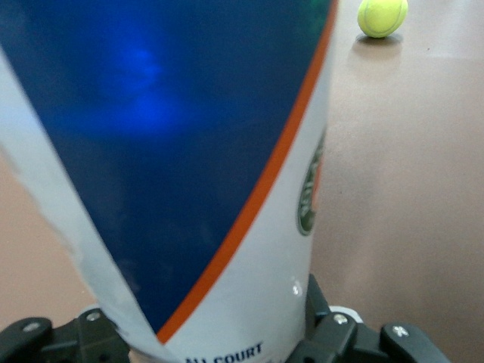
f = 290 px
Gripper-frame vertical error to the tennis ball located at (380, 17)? up 280 mm
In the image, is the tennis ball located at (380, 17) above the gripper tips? yes
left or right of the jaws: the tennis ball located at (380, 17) right
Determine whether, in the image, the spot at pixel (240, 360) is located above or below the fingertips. below
